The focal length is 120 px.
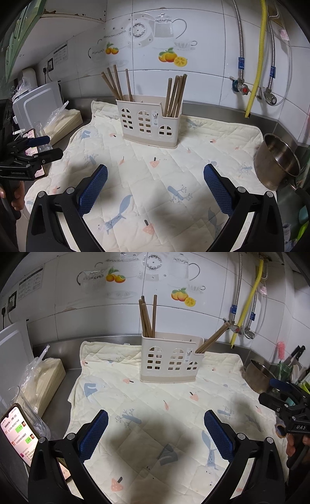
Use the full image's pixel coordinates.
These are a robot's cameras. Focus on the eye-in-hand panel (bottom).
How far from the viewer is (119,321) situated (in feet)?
1.13

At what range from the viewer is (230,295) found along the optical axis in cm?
33.6

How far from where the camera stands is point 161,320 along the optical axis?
0.37m

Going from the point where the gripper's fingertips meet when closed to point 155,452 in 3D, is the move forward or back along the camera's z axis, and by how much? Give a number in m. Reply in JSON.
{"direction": "forward", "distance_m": 0.057}

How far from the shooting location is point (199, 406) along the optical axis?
0.966 ft

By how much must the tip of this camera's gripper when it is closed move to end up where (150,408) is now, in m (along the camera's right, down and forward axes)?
(-0.012, 0.038, 0.144)

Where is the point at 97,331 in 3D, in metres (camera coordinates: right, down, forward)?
(-0.198, -0.153, 0.345)

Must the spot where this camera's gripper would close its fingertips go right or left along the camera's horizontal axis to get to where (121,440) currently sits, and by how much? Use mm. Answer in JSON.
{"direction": "left", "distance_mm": 65}

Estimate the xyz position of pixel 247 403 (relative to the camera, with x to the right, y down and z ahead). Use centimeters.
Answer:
(30.9, 8.7, 31.2)

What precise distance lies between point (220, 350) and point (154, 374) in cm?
34.0

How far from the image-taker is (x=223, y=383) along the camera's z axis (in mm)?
392

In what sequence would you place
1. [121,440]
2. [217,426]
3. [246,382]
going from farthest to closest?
1. [246,382]
2. [121,440]
3. [217,426]

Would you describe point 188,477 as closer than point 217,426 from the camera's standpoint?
No

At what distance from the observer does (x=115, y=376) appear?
0.34 m

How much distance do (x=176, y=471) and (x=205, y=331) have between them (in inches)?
18.43

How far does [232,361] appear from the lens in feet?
1.61

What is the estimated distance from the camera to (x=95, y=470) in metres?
0.14

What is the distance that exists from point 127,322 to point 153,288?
5.63 inches

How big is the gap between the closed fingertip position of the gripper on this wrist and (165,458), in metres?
0.12

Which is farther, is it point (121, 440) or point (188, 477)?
point (121, 440)

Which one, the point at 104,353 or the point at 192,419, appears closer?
the point at 192,419

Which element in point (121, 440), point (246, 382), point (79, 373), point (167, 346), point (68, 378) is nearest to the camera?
point (121, 440)

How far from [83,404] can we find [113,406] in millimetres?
77

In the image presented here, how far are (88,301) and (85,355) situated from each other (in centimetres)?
18.1

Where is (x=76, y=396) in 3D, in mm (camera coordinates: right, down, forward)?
(-199, 47, 249)

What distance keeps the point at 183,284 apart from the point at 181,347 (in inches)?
9.21

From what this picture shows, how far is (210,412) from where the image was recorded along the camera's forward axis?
97 millimetres
